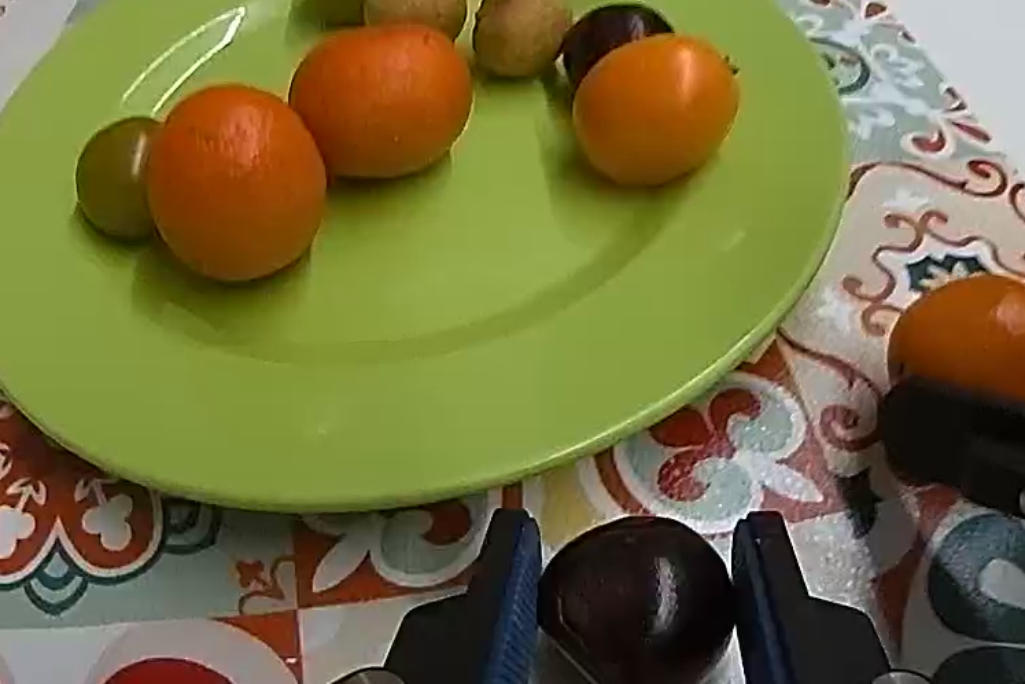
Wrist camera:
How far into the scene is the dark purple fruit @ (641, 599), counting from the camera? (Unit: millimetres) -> 110 mm
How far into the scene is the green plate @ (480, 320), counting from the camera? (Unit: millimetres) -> 165 mm
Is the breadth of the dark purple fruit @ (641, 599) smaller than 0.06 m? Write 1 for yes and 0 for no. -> 1
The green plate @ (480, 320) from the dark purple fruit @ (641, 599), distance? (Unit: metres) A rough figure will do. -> 0.07 m
